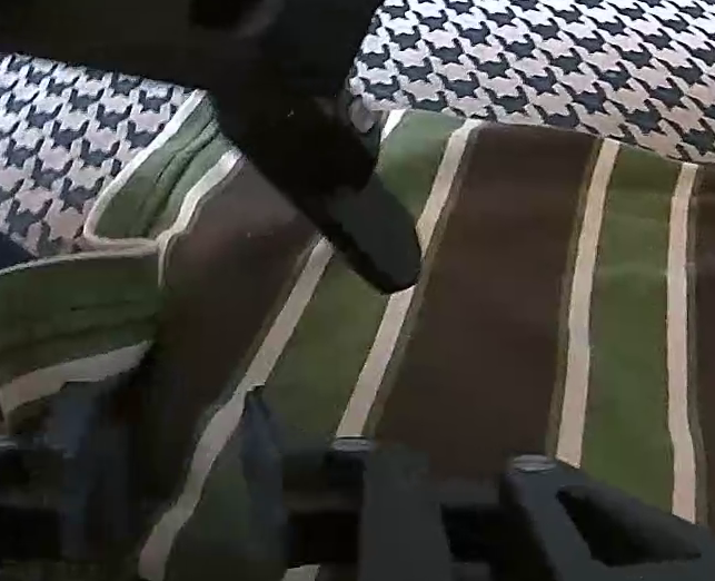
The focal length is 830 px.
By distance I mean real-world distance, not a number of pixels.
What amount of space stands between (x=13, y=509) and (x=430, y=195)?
0.188 meters

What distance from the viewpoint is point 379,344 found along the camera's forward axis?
0.684 feet

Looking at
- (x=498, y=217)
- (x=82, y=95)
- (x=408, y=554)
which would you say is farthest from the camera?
(x=82, y=95)

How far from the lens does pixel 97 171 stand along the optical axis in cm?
29.6

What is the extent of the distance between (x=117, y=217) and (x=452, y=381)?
12.4 centimetres

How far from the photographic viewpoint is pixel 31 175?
11.62 inches

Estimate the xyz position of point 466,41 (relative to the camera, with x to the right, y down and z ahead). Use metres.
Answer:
(0.053, -0.112, 0.368)

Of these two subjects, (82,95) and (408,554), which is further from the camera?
(82,95)

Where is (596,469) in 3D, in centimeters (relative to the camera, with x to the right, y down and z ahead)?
(5.3, 3.9, 17.4)

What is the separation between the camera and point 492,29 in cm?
37.7

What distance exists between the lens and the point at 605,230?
0.794 feet

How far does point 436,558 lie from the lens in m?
0.075

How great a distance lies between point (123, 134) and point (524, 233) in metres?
0.168

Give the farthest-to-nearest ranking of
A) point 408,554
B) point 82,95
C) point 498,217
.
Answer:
1. point 82,95
2. point 498,217
3. point 408,554

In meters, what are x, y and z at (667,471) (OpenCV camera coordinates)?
(0.070, 0.040, 0.173)

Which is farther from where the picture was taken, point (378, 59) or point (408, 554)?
point (378, 59)

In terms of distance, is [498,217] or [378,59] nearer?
[498,217]

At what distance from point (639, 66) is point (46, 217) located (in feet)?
0.823

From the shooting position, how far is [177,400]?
19.6cm

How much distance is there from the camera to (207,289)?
0.735 ft

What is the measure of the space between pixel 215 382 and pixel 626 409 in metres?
0.099

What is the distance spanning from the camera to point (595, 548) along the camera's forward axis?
8.3 centimetres
